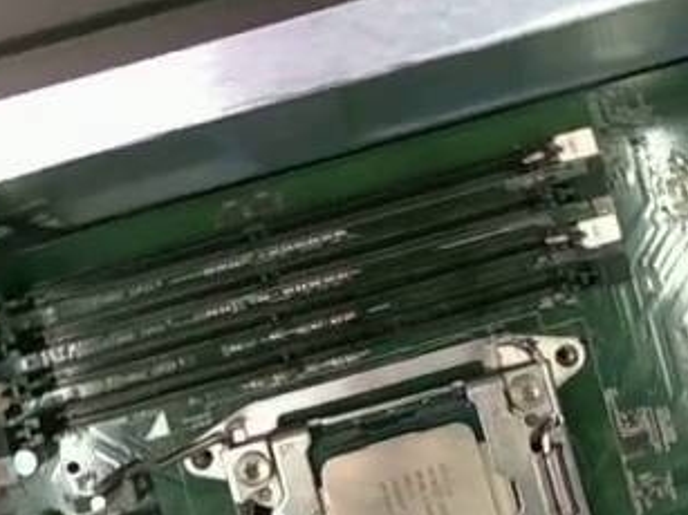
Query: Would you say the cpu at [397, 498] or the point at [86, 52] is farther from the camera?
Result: The cpu at [397, 498], I'd say.
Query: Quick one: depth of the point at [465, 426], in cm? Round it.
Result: Close to 21 centimeters.
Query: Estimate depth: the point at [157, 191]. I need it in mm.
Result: The camera is 220 millimeters from the point at [157, 191].
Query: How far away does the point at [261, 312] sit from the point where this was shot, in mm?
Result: I'd estimate 222 millimeters.
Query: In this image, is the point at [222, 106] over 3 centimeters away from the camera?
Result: Yes
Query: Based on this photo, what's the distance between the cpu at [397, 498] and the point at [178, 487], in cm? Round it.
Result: Roughly 6 centimeters in a straight line.
